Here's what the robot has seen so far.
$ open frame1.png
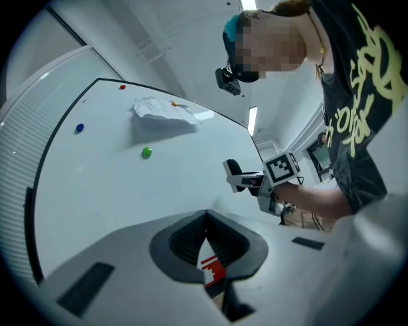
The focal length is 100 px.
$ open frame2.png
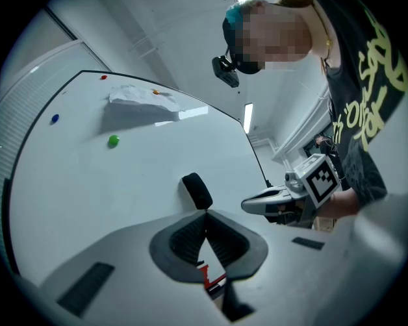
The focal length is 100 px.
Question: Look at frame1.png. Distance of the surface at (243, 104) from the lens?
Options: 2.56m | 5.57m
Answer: 2.56m

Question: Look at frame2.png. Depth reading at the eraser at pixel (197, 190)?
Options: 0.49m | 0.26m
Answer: 0.26m

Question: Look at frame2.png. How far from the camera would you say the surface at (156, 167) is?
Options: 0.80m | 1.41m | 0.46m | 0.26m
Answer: 0.26m

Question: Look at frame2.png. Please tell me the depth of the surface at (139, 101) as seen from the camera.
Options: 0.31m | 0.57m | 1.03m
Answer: 0.31m

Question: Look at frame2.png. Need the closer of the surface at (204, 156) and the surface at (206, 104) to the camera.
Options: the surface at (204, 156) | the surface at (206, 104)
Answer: the surface at (204, 156)

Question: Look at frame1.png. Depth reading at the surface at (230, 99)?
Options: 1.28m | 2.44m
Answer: 2.44m

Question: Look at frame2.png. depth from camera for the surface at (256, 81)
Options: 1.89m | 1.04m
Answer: 1.89m

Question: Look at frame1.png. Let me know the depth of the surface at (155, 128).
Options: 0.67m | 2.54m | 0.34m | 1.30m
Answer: 0.34m

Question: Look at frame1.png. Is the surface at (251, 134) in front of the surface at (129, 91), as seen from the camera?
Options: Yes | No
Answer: No

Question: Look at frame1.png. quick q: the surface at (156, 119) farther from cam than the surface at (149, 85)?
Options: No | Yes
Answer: No

